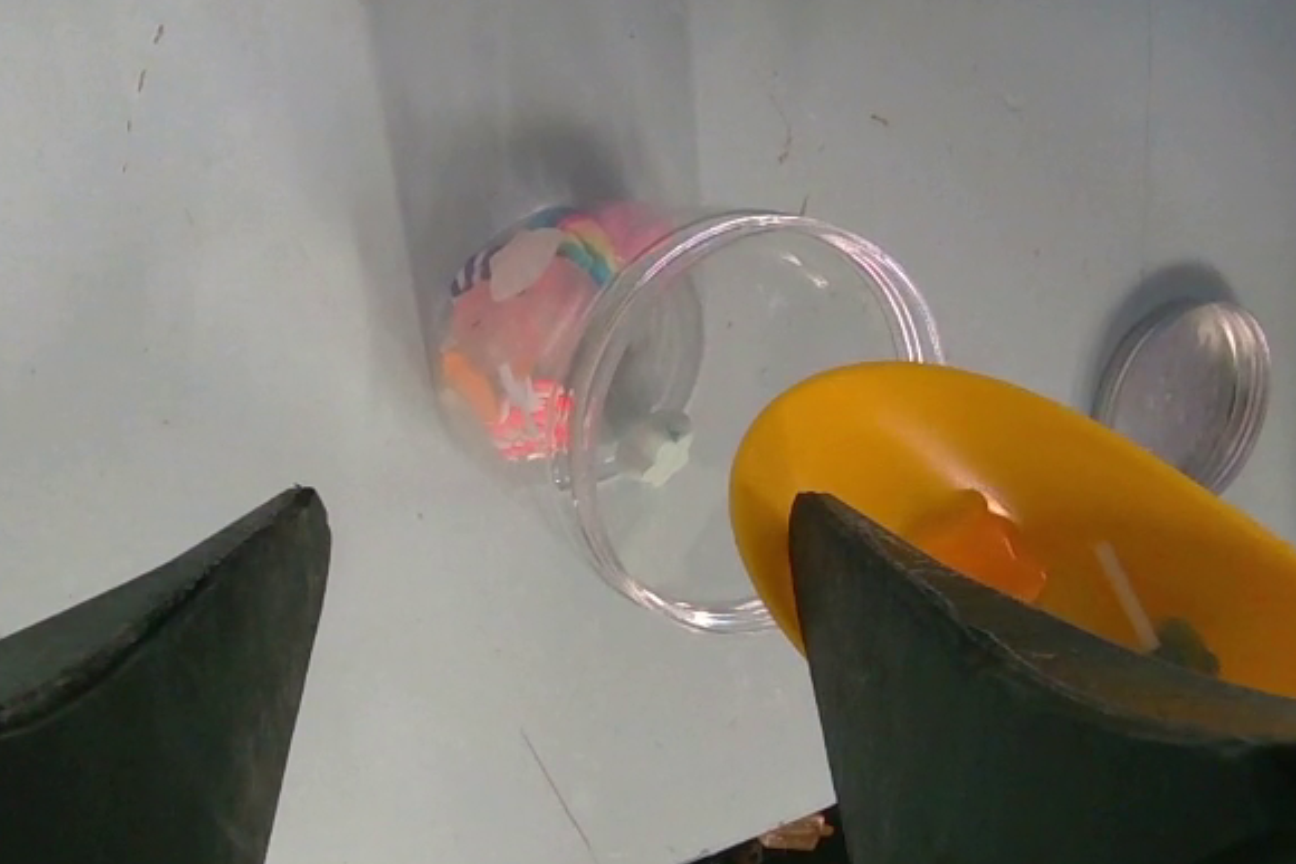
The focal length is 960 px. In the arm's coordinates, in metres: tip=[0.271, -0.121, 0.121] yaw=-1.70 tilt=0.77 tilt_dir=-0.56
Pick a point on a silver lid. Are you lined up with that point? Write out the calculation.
Silver lid: at (1185, 376)
Going straight down, the gripper lands at: (387, 385)
Offset right in the image: about 0.314 m
Offset up in the image: about -0.018 m
Image right, in the arm's axes = (cos(yaw), sin(yaw)) = (cos(-1.70), sin(-1.70)) = (-0.129, -0.992)
Image up, in the arm's axes = (-sin(yaw), cos(yaw)) = (0.992, -0.129)
Move = offset right * image right + offset up * image up = 0.314 * (-0.129, -0.992) + (-0.018) * (0.992, -0.129) = (-0.058, -0.309) m
New position = tip + move = (0.271, -0.121) + (-0.058, -0.309) = (0.213, -0.430) m
Distance to move = sqrt((-0.058)^2 + (-0.309)^2) = 0.314 m
Lined up (within 0.02 m)? 0.314 >= 0.02, so no
